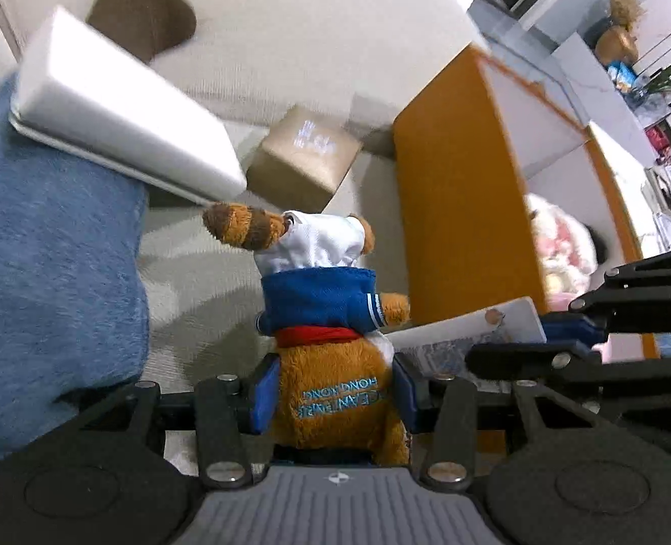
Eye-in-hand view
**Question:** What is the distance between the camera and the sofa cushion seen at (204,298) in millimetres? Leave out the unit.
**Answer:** 195

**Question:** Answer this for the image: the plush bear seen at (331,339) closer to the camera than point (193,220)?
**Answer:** Yes

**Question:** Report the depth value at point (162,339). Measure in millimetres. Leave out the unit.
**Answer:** 177

